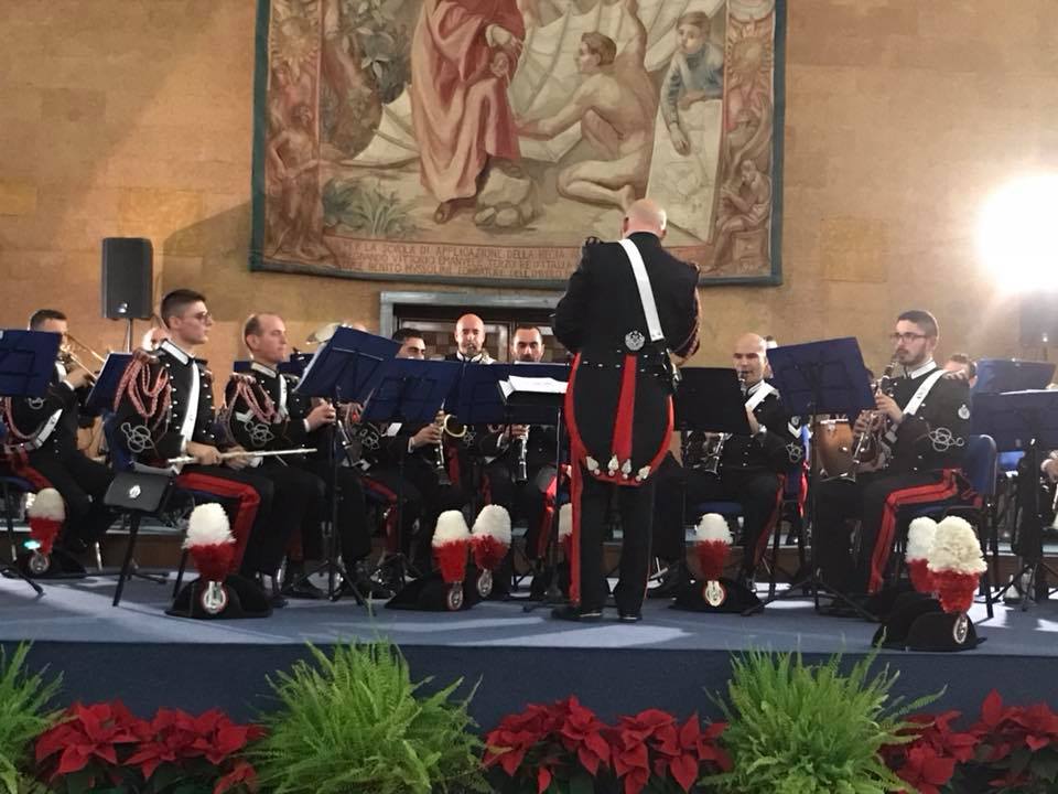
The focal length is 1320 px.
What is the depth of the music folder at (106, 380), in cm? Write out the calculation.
Endpoints: (120, 352), (94, 415)
True size ≈ 29.2 cm
Size in the image = √((120 - 94)² + (415 - 352)²) = 68 px
Distance from the camera = focal length · true size / size in the image = 1320 · 29.2 / 68 = 566.8 cm
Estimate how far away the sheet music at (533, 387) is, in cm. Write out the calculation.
Endpoints: (499, 387), (568, 382)
True size ≈ 28.2 cm
Size in the image = √((568 - 499)² + (387 - 382)²) = 69 px
Distance from the camera = focal length · true size / size in the image = 1320 · 28.2 / 69 = 539.5 cm
